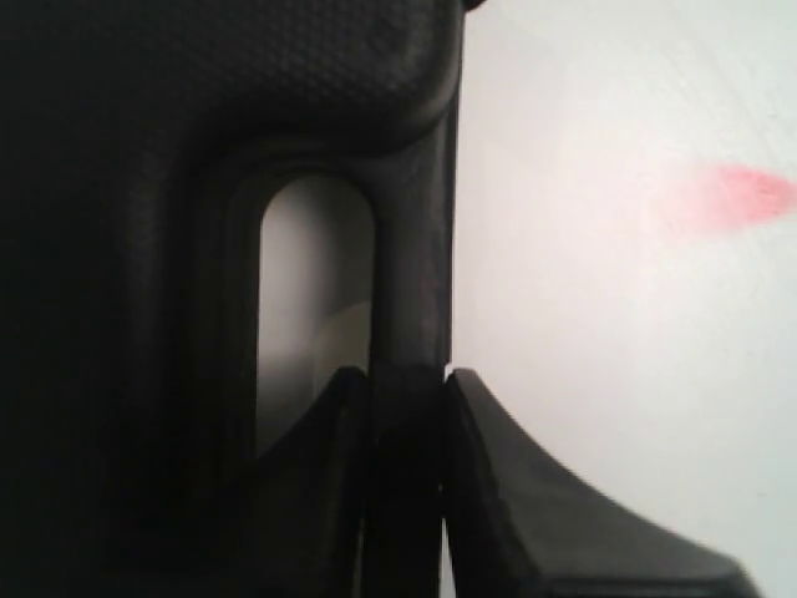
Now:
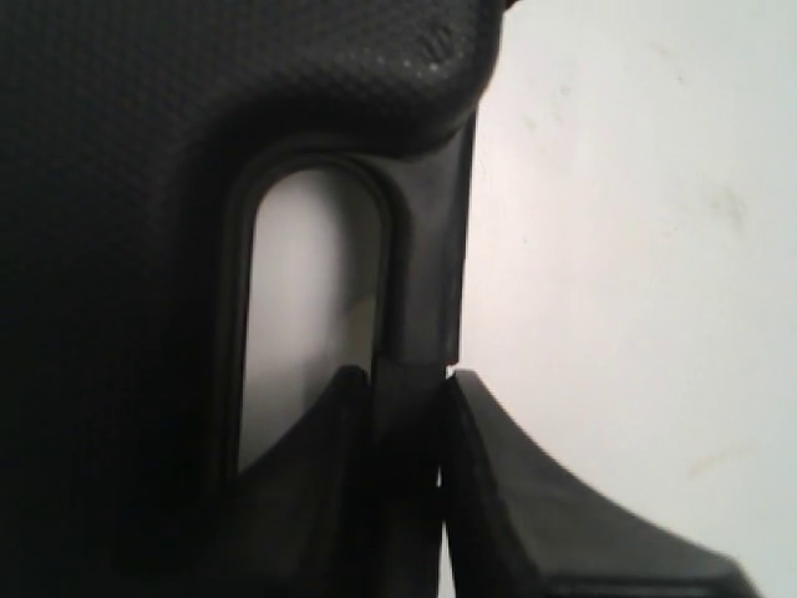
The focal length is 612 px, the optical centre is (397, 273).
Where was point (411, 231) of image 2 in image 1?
moved
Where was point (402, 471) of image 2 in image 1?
moved
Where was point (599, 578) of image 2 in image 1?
on the gripper
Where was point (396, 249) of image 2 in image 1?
moved
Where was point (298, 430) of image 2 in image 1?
on the gripper
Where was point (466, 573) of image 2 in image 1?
on the gripper
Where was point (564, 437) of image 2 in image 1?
out of view
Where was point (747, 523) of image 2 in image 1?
out of view
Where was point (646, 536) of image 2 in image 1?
on the gripper
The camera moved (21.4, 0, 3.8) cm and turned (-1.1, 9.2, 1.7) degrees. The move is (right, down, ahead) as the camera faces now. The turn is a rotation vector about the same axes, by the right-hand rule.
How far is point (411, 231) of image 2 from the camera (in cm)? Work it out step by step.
Same point in image 1: it moved, so can't triangulate
Depth ≈ 10.7 cm
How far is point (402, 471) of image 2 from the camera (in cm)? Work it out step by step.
Same point in image 1: it moved, so can't triangulate
Depth ≈ 10.7 cm
